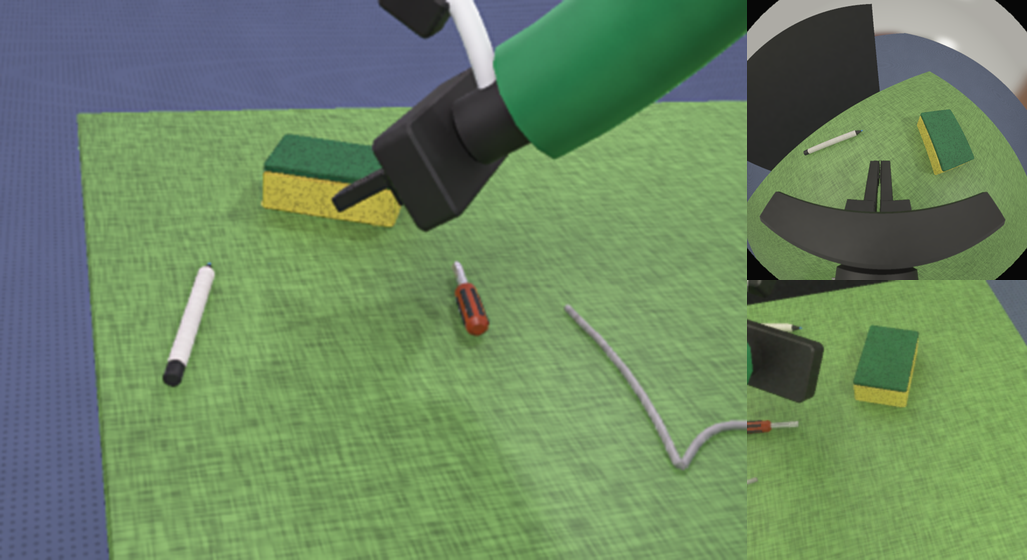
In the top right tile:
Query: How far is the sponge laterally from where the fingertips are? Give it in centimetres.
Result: 8.9 to the right
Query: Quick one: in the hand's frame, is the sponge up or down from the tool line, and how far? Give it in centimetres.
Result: 1.0 up
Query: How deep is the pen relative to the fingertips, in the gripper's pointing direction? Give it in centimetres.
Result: 6.6
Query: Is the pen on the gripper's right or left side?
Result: left
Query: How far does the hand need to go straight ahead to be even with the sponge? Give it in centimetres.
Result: 3.4
